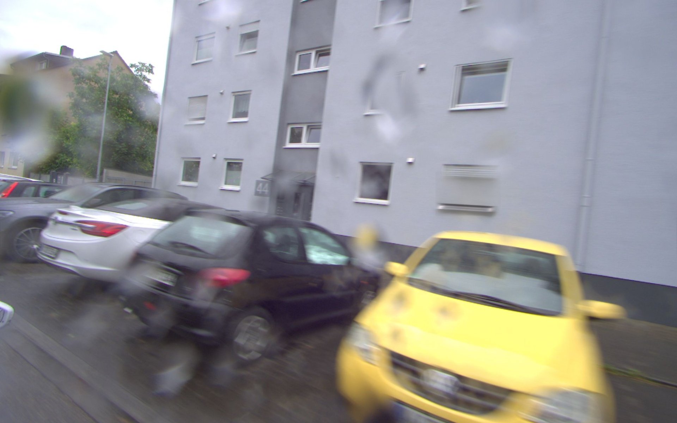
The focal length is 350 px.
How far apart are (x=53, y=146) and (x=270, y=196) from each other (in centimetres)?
2243

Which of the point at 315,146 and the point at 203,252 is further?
the point at 315,146

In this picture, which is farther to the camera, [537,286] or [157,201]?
[157,201]

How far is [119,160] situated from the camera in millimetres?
20226

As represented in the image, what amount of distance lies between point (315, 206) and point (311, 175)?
1202 mm

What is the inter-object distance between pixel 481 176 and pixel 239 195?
30.3 feet

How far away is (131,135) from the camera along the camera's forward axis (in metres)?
20.9

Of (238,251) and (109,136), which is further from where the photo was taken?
(109,136)

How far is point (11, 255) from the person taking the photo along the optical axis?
19.8ft

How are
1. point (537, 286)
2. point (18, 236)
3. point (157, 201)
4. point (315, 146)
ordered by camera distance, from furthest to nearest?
1. point (315, 146)
2. point (18, 236)
3. point (157, 201)
4. point (537, 286)

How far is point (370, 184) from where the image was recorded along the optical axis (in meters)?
14.6

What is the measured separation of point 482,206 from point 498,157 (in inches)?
53.0

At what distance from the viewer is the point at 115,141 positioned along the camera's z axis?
20.2m

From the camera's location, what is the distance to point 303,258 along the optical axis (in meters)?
3.87

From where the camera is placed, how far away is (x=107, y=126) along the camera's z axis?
66.6ft

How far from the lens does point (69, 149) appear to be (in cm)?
2501

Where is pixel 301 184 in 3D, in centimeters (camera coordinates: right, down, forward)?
(-143, -130, 1286)

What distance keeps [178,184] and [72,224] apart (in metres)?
12.5

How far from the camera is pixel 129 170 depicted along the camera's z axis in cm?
2127

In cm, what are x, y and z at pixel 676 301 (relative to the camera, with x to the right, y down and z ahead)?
(697, 161, 721)

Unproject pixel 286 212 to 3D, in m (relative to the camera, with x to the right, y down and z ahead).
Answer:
(-2.04, -0.32, 13.32)

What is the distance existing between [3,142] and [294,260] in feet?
124

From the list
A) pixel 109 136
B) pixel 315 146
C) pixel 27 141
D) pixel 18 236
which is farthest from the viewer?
pixel 27 141
